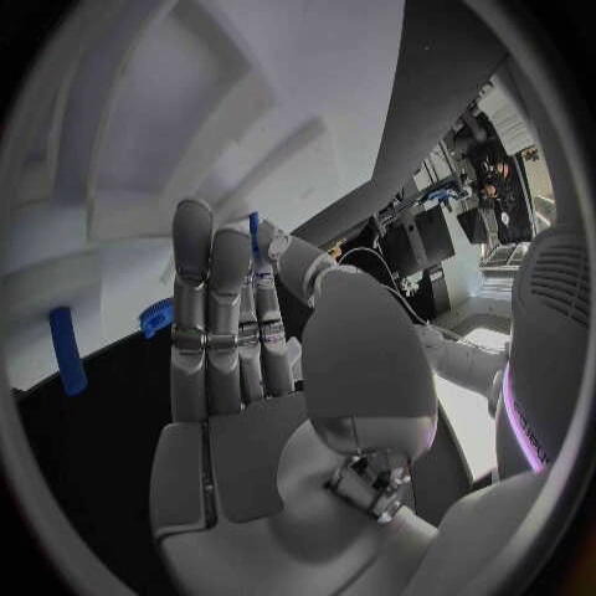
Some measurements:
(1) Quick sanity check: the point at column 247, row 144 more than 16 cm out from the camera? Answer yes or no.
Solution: no
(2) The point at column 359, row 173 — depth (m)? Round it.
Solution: about 0.16 m
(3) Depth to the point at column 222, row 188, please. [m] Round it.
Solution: about 0.08 m
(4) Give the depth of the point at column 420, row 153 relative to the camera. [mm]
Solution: about 172 mm
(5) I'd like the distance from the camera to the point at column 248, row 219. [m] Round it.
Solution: about 0.13 m
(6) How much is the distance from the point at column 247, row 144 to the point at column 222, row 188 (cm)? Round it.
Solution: about 3 cm
